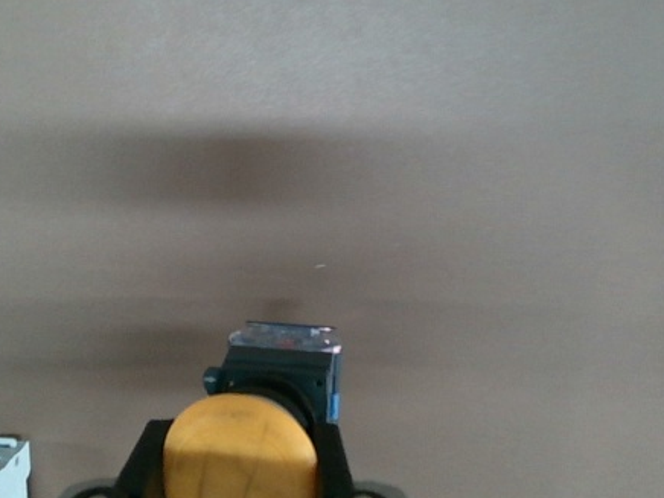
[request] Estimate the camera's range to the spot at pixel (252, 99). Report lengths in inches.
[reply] Approximately 9.3in.
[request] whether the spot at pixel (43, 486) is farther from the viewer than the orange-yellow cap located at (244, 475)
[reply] yes
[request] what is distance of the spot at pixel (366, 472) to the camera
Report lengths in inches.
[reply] Depth: 10.9in.
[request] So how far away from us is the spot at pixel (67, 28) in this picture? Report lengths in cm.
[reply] Around 22.2cm.
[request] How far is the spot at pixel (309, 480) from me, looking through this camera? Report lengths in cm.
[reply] It's 13.3cm away.
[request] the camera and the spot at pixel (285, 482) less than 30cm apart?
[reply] yes
